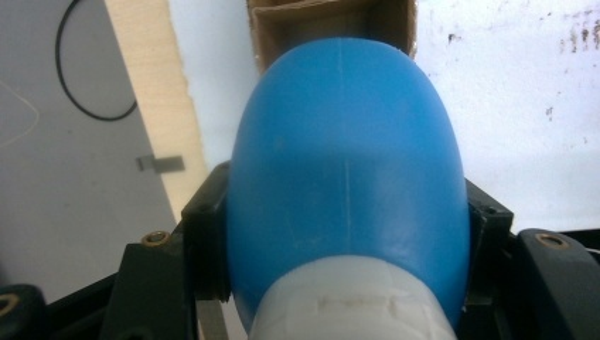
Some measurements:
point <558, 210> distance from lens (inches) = 15
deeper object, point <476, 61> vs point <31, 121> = point <31, 121>
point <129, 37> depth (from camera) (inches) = 15
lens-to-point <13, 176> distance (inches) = 47
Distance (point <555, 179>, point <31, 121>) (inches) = 59
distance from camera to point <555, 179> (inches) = 15
